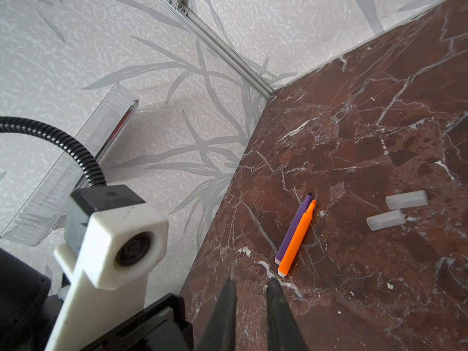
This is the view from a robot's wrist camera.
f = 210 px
the uncapped purple pen forward separation from the gripper tips along the gripper's axis - 8.1 inches.
the uncapped purple pen left-right offset from the jaws - 3.0 inches right.
